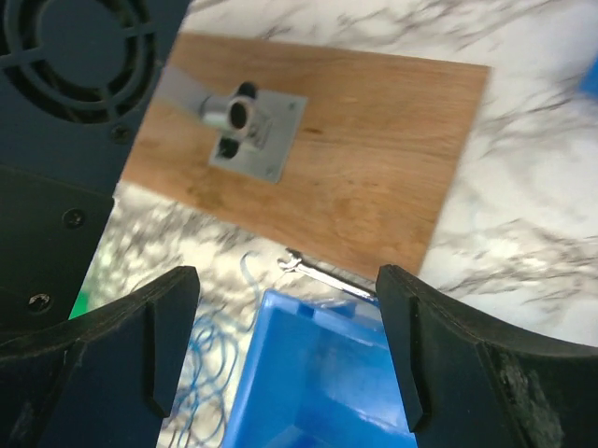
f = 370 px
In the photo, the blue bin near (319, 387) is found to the right of the gripper.
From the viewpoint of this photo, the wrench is 15 in away.
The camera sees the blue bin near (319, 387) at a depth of 14 in.
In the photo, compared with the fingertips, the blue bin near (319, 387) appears lower.
